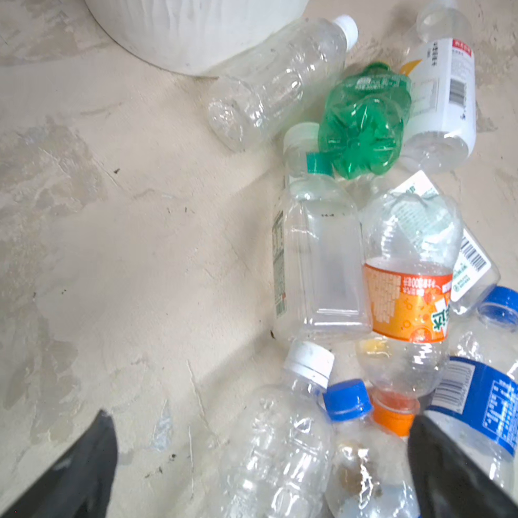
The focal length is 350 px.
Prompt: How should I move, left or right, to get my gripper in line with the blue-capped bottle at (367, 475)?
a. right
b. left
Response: a. right

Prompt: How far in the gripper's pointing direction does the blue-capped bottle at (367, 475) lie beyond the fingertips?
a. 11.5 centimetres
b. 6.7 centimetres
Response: b. 6.7 centimetres

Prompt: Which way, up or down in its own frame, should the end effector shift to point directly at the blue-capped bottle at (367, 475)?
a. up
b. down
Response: b. down

